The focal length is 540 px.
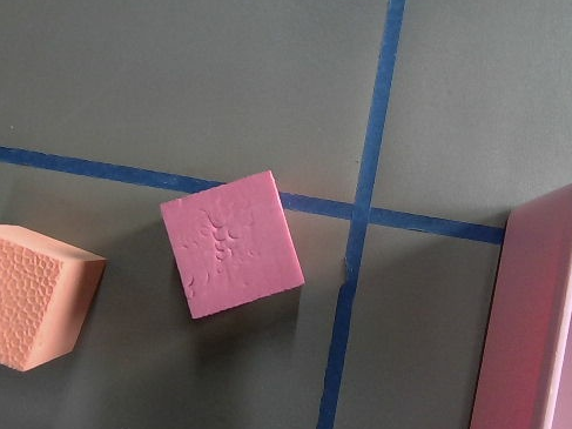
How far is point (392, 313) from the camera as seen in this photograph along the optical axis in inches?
12.98

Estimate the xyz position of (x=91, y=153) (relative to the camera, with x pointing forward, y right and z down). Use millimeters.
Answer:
(338, -121, -38)

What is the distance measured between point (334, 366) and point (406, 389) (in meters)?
0.05

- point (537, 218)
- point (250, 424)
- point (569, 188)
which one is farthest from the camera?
point (250, 424)

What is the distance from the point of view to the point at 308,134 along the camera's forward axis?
33.7cm

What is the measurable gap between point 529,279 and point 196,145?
8.02 inches

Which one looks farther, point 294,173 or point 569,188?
point 294,173

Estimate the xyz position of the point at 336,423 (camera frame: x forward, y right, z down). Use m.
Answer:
(0.326, 0.031, 0.127)

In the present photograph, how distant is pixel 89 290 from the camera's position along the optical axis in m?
0.32

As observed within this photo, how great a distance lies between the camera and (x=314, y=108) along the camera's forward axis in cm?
33.7

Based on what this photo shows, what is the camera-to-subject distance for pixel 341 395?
1.074 feet

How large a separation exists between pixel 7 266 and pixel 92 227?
0.07 metres

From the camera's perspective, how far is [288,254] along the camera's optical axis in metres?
0.28

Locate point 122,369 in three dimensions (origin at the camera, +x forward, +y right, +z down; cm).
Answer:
(33.1, -10.0, 9.5)

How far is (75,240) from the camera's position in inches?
13.21

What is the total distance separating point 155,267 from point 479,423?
211 millimetres

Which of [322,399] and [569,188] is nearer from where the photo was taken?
[569,188]

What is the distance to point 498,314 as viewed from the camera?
1.021 ft

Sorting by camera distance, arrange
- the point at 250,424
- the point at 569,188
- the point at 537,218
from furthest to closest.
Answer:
1. the point at 250,424
2. the point at 537,218
3. the point at 569,188

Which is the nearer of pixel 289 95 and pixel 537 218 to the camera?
pixel 537 218

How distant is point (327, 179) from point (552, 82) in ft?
0.49

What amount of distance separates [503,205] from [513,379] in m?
0.11

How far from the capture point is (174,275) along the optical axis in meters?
0.33
